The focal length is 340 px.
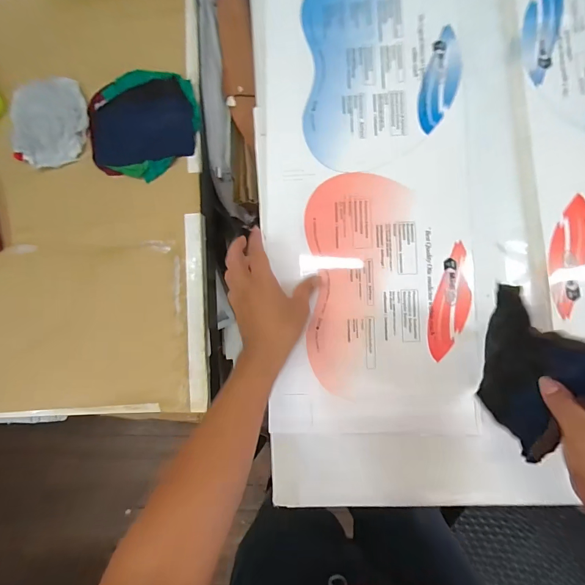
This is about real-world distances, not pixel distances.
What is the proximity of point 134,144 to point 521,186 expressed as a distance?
58.7 centimetres

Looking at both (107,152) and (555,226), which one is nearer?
(555,226)

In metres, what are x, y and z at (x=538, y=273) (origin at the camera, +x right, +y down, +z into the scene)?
(0.319, -0.025, 0.447)

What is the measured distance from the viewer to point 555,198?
44.5cm

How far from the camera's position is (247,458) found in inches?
13.11

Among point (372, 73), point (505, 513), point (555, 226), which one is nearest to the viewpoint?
point (555, 226)

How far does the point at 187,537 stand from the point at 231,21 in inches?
28.66

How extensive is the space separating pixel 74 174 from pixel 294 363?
0.499m

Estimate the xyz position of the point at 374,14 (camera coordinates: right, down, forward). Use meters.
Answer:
(0.119, -0.403, 0.499)

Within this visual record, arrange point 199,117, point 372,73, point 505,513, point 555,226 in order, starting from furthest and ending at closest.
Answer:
1. point 505,513
2. point 199,117
3. point 372,73
4. point 555,226

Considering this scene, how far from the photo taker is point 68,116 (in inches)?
22.81

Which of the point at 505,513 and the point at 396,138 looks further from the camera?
the point at 505,513

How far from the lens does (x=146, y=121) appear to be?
575 millimetres

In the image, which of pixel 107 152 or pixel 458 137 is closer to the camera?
pixel 458 137

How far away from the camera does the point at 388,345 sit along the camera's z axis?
18.08 inches

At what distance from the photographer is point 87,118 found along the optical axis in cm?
57.9

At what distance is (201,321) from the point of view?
1.754 ft

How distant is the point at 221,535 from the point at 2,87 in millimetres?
881

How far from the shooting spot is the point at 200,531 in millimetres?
281

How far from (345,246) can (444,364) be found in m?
0.202

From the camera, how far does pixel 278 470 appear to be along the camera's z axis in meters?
0.462

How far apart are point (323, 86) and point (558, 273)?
404mm

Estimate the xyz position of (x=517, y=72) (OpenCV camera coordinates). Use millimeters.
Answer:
(304, -298, 466)
